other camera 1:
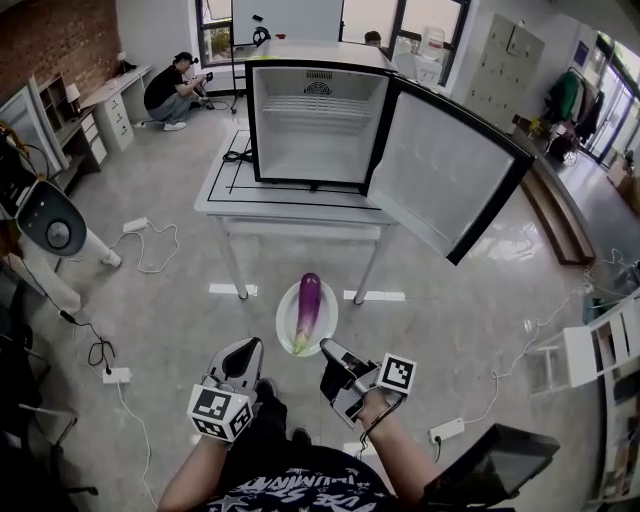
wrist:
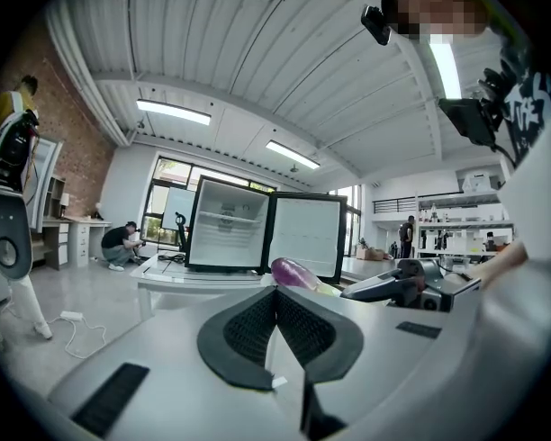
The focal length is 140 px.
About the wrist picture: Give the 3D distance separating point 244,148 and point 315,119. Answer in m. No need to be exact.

Just about 1.7 metres.

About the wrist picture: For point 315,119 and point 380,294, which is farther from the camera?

My answer is point 315,119.

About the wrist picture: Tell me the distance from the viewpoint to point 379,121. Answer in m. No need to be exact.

I'd say 1.6 metres.

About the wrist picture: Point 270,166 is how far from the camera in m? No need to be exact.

The depth is 3.7 metres.

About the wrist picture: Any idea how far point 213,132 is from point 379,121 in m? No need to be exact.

It comes to 3.1 metres.

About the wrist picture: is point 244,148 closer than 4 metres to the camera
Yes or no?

yes

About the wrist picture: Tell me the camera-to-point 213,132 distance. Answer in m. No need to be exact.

Point 213,132 sits about 2.4 metres away.

